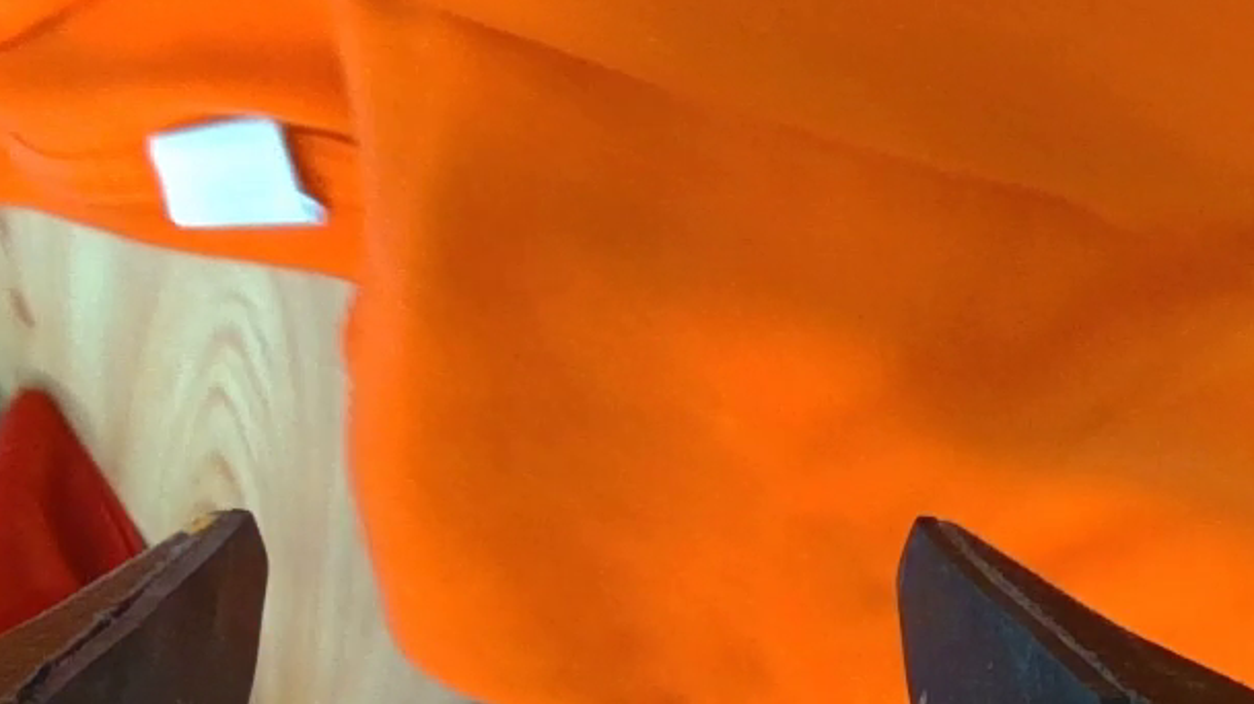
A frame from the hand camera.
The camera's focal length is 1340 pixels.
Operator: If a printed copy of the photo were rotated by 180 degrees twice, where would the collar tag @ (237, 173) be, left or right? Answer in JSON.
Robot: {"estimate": "left"}
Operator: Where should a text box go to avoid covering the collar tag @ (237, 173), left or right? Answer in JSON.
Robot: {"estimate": "right"}
